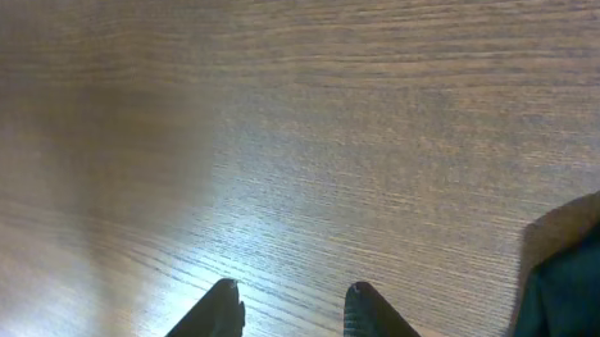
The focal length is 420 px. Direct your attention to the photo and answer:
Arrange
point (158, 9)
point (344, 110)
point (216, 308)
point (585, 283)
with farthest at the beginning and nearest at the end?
1. point (158, 9)
2. point (344, 110)
3. point (585, 283)
4. point (216, 308)

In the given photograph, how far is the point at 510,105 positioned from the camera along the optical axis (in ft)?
0.655

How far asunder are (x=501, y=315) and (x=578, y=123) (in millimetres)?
107

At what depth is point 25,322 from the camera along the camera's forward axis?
550 millimetres

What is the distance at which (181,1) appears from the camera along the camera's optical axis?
0.947ft

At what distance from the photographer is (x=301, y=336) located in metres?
0.302

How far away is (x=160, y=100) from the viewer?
0.322 metres

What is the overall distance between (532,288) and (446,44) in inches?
4.98

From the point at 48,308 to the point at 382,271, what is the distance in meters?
0.448

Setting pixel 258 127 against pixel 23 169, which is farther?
pixel 23 169

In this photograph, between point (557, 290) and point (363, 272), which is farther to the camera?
point (363, 272)

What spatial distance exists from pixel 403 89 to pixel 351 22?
47 millimetres

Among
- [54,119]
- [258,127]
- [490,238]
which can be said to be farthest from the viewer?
[54,119]

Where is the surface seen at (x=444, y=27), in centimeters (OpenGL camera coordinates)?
(7.2, 7.1, -20.6)

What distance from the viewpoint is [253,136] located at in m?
0.283

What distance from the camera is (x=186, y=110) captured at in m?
0.310

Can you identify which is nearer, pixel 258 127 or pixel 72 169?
pixel 258 127

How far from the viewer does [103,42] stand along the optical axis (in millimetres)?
342

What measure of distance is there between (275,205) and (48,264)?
34.7cm

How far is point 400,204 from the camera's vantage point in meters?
0.241

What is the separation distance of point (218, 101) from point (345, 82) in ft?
0.324

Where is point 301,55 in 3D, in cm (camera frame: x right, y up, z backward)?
(0.1, 6.9, -25.0)

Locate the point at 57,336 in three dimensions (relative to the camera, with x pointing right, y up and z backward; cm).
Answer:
(-29.7, -20.5, -50.8)
